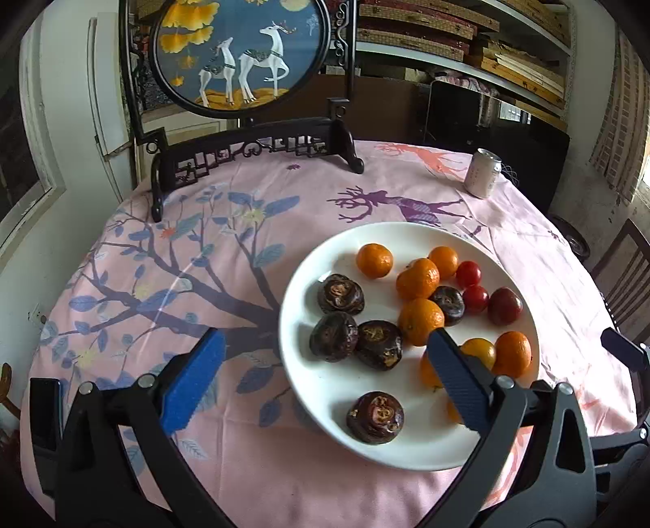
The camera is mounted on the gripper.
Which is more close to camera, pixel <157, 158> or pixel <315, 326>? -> pixel <315, 326>
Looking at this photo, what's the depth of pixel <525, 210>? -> ~392 millimeters
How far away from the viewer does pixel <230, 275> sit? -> ~263 millimeters
